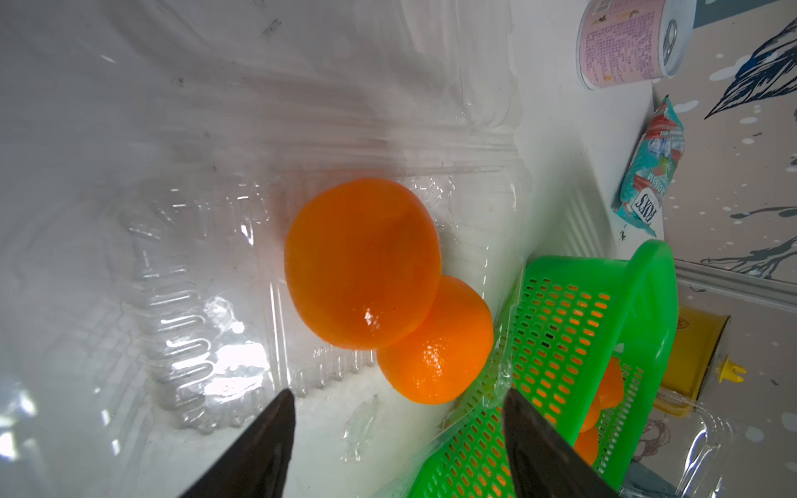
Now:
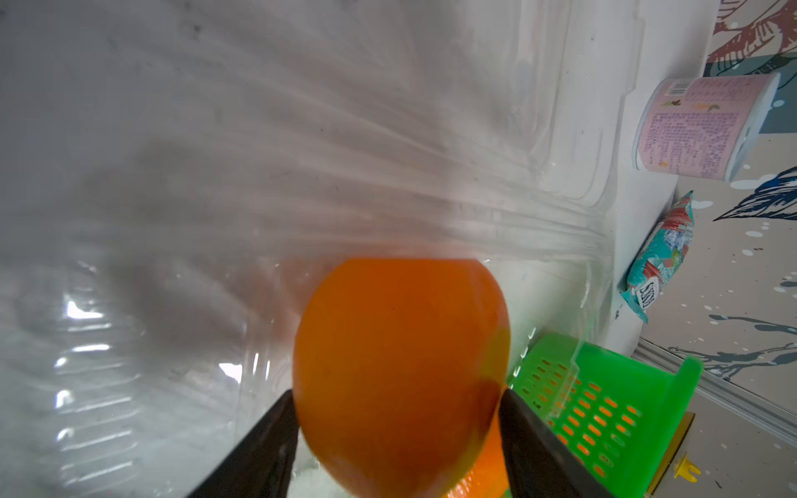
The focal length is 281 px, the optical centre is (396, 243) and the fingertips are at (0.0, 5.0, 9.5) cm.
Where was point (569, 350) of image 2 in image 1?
[552, 265]
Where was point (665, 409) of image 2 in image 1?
[623, 284]
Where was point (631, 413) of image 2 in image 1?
[602, 299]
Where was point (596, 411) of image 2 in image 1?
[574, 306]
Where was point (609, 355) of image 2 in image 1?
[587, 261]
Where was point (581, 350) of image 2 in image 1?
[563, 262]
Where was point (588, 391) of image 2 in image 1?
[567, 293]
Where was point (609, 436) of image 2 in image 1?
[586, 321]
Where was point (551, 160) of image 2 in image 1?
[466, 102]
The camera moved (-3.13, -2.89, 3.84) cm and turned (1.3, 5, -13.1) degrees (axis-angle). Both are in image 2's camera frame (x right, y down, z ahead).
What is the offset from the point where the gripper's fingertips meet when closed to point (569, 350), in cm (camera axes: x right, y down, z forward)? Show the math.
Match in image 1: (552, 265)
Lens distortion: small
Without the rotation = (552, 265) rotated by (-1.3, -5, 13.1) degrees = (513, 301)
Shift in x = 513 - 569 = -56 px
Pixels from centre = 513 - 396 = 117 px
Depth = (focal length * move right - pixels from centre * move ahead) / shift = (281 * (-3.13) - 117 * 3.84) / (-56) = (-879.53 - 449.28) / (-56) = -1328.81 / (-56) = 23.7 cm
Right of the camera ≈ 14.6 cm
Down from the camera ≈ 8.5 cm
Offset = (right, down, depth) - fingertips = (14.6, 8.5, 23.7) - (0.0, 5.0, 9.5) = (14.6, 3.5, 14.2) cm
Between the fingers? no
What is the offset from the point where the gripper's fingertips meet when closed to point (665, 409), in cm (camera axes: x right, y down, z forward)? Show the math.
Match in image 1: (623, 284)
Lens distortion: small
Without the rotation = (623, 284) rotated by (-1.3, -5, 13.1) degrees = (572, 333)
Shift in x = 572 - 665 = -93 px
Pixels from centre = 572 - 396 = 176 px
Depth = (focal length * move right - pixels from centre * move ahead) / shift = (281 * (-3.13) - 176 * 3.84) / (-93) = (-879.53 - 675.84) / (-93) = -1555.37 / (-93) = 16.7 cm
Right of the camera ≈ 16.0 cm
Down from the camera ≈ 9.2 cm
Offset = (right, down, depth) - fingertips = (16.0, 9.2, 16.7) - (0.0, 5.0, 9.5) = (16.0, 4.2, 7.2) cm
Between the fingers? no
